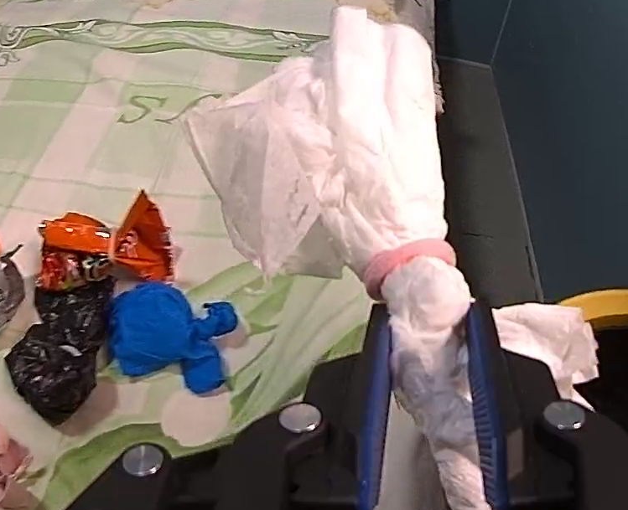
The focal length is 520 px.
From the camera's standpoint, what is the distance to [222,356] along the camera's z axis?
35.5 centimetres

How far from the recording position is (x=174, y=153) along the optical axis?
49.8 cm

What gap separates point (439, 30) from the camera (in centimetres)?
162.9

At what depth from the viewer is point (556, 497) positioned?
0.204 ft

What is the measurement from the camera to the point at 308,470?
0.075 metres

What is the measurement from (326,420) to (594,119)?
0.948 metres

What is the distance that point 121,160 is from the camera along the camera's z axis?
489 millimetres

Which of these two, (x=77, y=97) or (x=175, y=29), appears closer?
(x=77, y=97)

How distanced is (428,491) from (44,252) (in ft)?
1.056

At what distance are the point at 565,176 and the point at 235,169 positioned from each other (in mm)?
977

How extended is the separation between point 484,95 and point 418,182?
1.581 m

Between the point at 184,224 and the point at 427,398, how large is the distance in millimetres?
357

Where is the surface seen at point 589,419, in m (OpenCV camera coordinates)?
(0.042, 0.028, 0.072)

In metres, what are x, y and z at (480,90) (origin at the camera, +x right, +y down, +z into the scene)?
(0.531, -0.536, 1.554)

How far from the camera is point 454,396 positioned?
0.367 feet

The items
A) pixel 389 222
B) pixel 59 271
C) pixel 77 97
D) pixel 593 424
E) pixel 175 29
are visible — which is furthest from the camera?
pixel 175 29

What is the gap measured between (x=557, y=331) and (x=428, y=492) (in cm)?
22.6

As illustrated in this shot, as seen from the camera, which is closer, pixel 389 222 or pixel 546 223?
pixel 389 222

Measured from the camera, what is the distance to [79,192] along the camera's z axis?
0.460 metres

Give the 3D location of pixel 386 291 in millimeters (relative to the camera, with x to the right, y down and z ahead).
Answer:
(17, 8, 119)

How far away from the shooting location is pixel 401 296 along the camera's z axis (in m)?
0.115

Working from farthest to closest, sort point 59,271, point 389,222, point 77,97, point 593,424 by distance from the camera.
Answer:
point 77,97 > point 59,271 > point 389,222 > point 593,424

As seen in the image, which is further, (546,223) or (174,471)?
(546,223)
